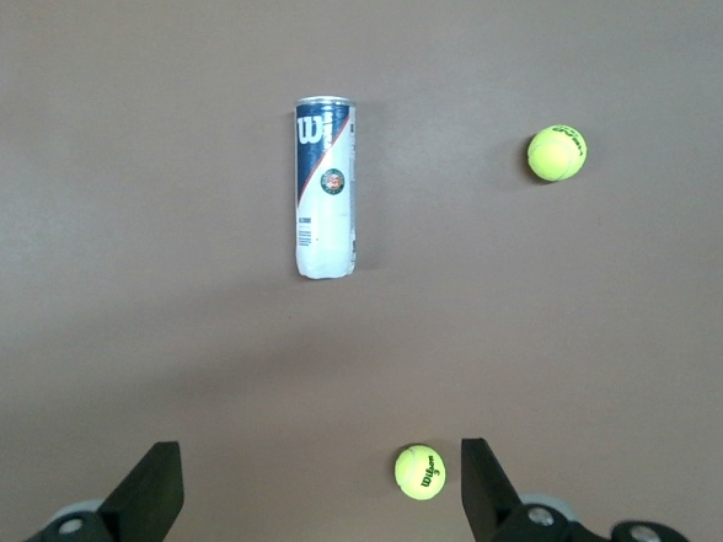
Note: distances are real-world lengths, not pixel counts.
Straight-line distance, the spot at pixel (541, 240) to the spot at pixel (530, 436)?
about 28.3cm
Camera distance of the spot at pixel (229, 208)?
about 63.2cm
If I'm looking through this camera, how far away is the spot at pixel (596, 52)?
about 60.7cm
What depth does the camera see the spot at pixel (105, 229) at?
about 63.4cm
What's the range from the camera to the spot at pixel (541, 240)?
about 64.1cm
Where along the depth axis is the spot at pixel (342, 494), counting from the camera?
about 69.2cm
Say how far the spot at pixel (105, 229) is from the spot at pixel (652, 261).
about 74.2cm
